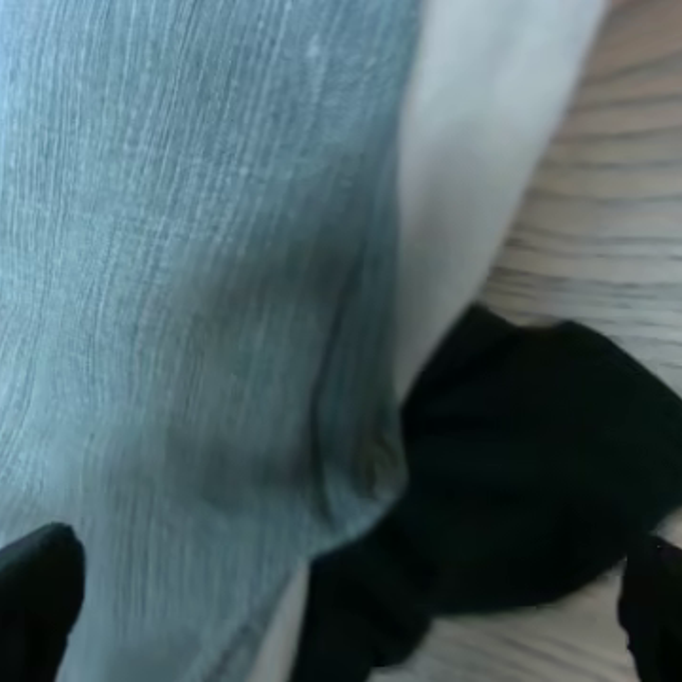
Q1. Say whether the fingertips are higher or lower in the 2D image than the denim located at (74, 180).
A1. In the 2D image, the fingertips appear lower than the denim located at (74, 180).

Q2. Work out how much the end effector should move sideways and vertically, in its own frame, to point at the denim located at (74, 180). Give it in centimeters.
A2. The gripper should go 6.1 centimeters to the left and 4.5 centimeters up.

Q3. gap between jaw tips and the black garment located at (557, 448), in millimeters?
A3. Approximately 64 millimeters.

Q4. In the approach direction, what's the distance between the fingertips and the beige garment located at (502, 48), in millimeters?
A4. About 80 millimeters along the axis.

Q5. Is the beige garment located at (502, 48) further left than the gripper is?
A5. Nope

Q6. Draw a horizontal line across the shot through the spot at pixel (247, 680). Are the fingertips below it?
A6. Nope.

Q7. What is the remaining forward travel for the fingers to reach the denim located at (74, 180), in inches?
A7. That'd be 2.6 inches.

